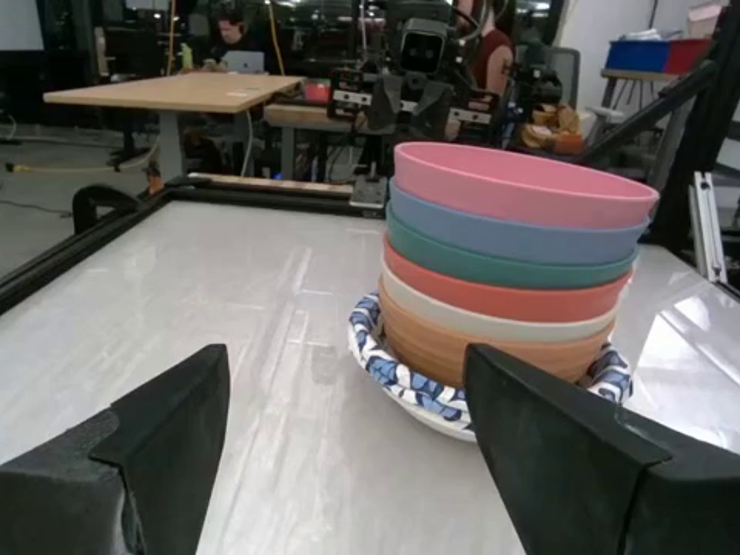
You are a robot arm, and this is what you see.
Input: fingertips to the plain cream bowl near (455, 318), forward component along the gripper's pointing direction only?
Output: 16.2 cm
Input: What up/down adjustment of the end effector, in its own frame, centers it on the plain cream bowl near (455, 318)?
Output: 6.0 cm down
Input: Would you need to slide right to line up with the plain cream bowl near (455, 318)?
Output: yep
